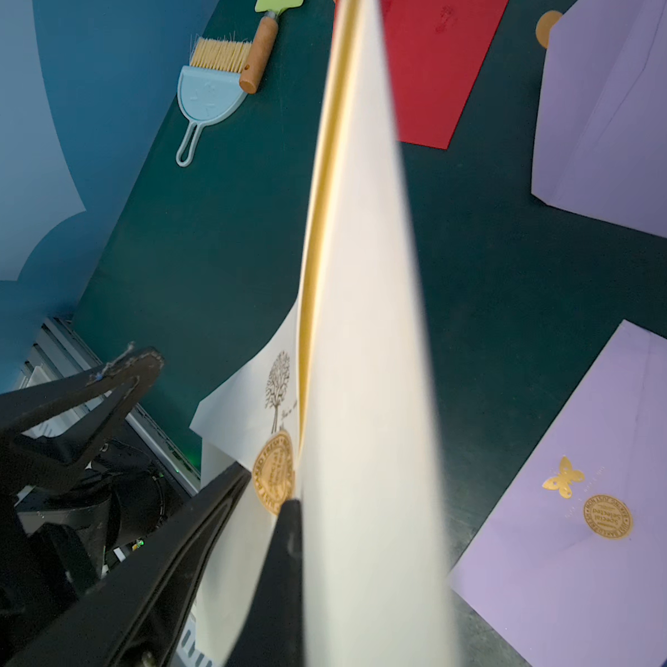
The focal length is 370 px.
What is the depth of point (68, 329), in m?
0.55
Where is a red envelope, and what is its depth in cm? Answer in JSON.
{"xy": [439, 33], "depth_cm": 35.5}
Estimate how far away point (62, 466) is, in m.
0.15
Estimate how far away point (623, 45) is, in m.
0.28
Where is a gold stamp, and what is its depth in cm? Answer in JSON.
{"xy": [610, 519], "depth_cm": 24.9}
